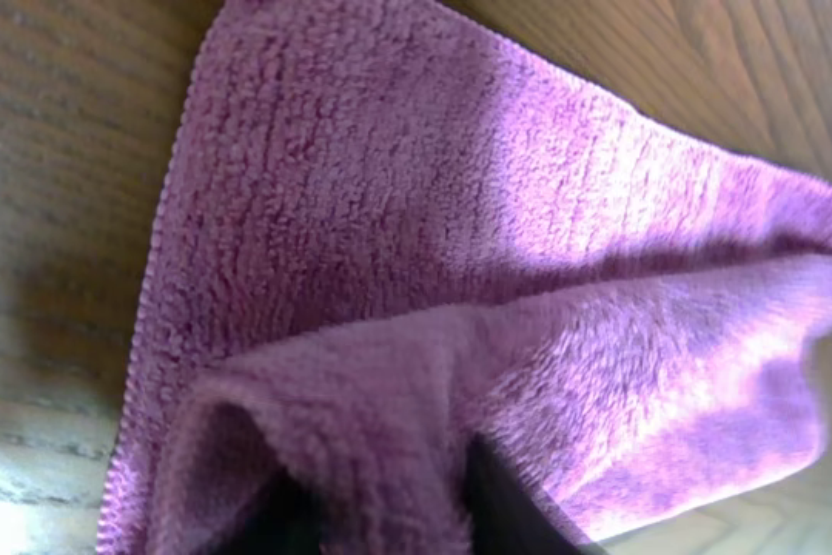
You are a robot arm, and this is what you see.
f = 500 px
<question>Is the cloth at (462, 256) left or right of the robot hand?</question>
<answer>Should be right.</answer>
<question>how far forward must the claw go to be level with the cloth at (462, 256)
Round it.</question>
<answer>That'd be 5 cm.</answer>
